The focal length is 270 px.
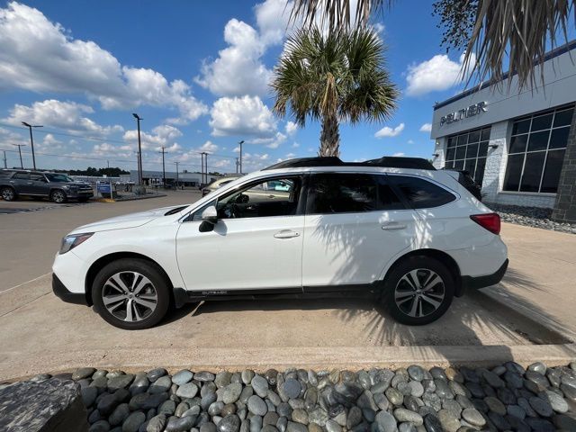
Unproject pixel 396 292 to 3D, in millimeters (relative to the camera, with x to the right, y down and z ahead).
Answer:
(1141, 800, 2859)

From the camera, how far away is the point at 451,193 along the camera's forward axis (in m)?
2.98

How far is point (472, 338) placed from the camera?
9.00ft

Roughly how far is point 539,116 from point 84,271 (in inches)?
697

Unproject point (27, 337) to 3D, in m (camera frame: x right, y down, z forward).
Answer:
(-2.61, 1.21, 2.72)

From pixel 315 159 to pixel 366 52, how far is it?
492 cm

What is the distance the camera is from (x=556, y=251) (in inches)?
227

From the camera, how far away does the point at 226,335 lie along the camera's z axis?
9.09 feet

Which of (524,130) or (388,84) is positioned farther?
(524,130)

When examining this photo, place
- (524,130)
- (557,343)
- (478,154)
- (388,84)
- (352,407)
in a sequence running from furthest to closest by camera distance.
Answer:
1. (478,154)
2. (524,130)
3. (388,84)
4. (557,343)
5. (352,407)

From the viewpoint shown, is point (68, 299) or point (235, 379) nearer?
point (235, 379)

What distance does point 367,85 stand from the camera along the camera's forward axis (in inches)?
272

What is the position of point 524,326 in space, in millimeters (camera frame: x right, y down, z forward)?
(2558, 1194, 2941)

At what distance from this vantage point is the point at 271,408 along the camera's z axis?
198 centimetres

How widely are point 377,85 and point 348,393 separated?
6988 millimetres

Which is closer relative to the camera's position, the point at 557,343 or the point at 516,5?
the point at 516,5

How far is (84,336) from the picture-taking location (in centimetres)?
276

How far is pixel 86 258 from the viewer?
2.72 metres

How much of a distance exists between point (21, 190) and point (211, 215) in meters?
19.5

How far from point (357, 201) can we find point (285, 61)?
5.45 m

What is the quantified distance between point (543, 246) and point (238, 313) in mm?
7118

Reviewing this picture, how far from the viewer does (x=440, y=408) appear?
1974 mm

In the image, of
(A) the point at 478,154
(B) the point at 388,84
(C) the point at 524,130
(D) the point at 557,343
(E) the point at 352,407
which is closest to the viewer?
(E) the point at 352,407
